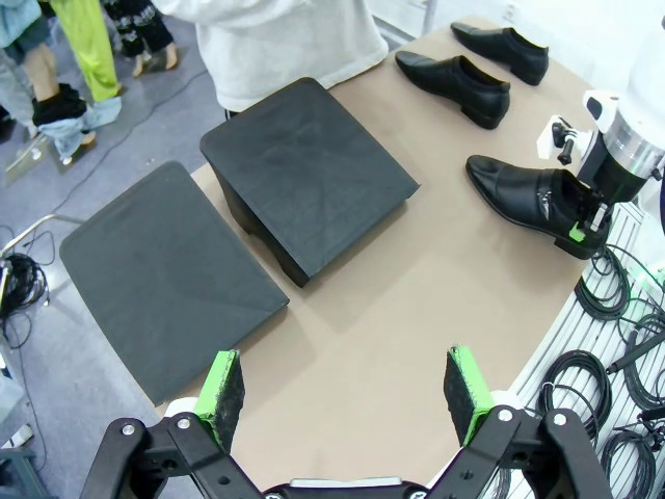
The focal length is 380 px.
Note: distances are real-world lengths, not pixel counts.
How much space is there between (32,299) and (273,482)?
1.692 metres

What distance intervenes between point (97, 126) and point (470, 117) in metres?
2.129

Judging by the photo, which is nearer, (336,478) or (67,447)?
(336,478)

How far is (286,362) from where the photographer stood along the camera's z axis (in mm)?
478

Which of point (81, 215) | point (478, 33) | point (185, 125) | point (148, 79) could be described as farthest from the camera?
point (148, 79)

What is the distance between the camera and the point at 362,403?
17.91 inches

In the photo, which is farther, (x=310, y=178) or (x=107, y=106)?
(x=107, y=106)

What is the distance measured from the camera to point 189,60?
2124 millimetres

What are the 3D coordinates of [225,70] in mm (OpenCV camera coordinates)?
(-193, -332, 607)

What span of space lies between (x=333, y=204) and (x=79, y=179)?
1.883m

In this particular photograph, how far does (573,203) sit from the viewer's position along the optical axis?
18.97 inches

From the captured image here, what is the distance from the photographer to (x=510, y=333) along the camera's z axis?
0.494m

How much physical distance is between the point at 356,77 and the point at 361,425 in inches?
25.61

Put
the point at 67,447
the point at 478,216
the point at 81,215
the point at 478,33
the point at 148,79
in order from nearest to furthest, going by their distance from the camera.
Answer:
the point at 478,216 < the point at 478,33 < the point at 67,447 < the point at 81,215 < the point at 148,79

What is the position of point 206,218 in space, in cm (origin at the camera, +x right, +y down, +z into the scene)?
(-16.0, -4.4, 45.7)

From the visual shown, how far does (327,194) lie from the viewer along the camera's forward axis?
50.1 cm

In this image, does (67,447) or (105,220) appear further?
(67,447)

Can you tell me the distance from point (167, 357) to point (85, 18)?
7.168ft

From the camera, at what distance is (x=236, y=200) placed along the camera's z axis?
1.636 ft

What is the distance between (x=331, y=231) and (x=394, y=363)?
0.193 meters

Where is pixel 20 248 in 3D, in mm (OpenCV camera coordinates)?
(-1679, -25, 1516)

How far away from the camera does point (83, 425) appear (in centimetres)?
116.7

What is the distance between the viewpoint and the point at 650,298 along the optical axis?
0.659 metres
